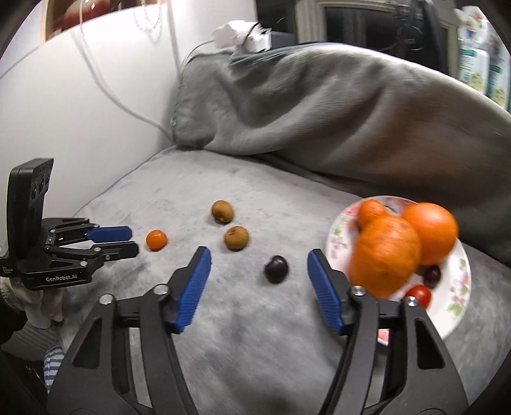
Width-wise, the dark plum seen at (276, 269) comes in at 23 mm.
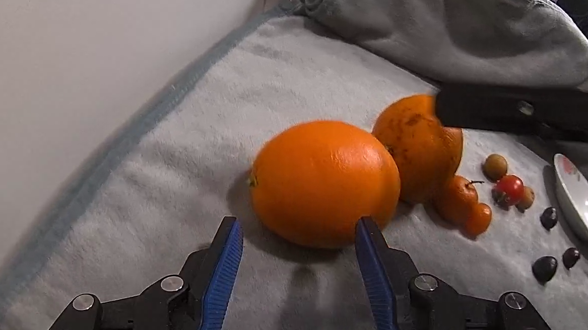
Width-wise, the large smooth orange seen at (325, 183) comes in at 72 mm.
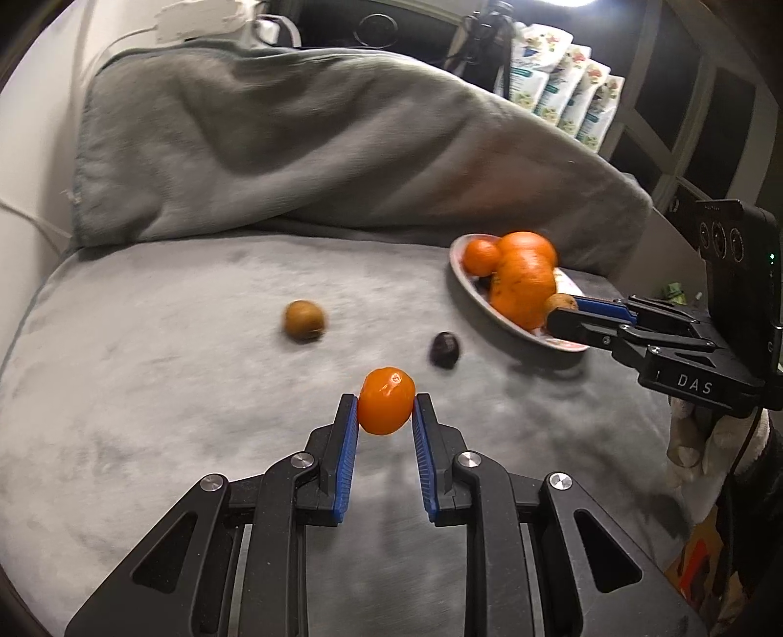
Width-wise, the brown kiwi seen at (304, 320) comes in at 30 mm.
